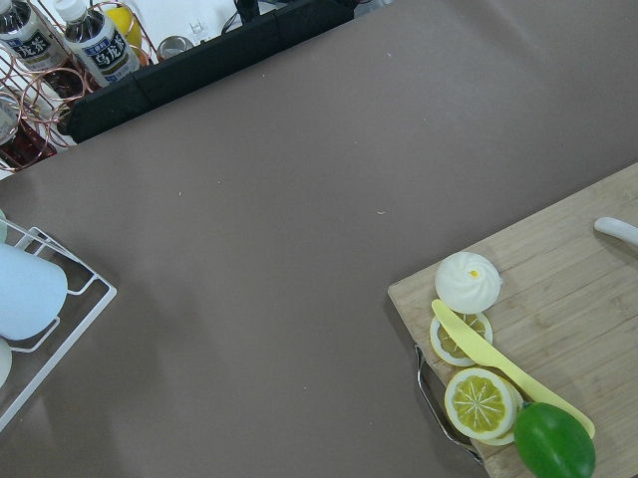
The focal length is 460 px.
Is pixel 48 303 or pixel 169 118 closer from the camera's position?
pixel 48 303

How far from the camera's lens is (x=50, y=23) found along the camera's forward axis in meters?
0.589

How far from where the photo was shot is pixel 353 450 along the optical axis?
42.6cm

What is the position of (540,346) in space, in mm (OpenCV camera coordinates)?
(206, 98, 432)

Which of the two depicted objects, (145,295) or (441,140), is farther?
(441,140)

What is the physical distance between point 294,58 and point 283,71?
0.078ft

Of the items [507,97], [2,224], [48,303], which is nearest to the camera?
[48,303]

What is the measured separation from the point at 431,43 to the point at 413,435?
1.518 feet

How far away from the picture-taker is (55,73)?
0.620m

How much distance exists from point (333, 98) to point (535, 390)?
38.9cm

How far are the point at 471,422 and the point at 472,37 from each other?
1.507ft

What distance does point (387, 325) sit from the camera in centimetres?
46.5

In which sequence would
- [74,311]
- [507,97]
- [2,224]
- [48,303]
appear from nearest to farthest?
[48,303], [2,224], [74,311], [507,97]

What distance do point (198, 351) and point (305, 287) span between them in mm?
126

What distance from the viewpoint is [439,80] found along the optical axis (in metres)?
0.566

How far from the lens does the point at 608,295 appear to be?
1.453 feet

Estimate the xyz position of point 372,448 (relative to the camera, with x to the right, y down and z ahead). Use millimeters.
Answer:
(48, 190, 425)

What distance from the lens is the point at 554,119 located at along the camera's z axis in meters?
0.532

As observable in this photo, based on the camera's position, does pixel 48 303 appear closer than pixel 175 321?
Yes

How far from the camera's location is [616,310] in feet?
1.434

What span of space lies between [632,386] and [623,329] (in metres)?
0.052

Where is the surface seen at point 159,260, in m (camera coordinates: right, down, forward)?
(-0.176, 0.021, 0.513)

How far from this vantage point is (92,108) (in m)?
0.549
